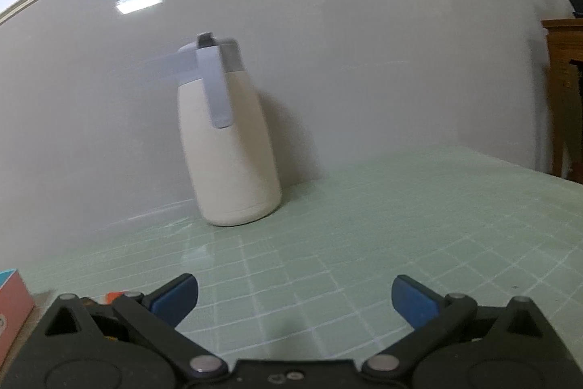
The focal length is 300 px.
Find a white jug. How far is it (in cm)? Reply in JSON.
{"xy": [232, 158], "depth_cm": 38.4}
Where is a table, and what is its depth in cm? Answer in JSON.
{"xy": [424, 214], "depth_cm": 34.2}
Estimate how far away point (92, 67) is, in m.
0.408
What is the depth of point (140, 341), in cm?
6.7
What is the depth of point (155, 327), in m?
0.069
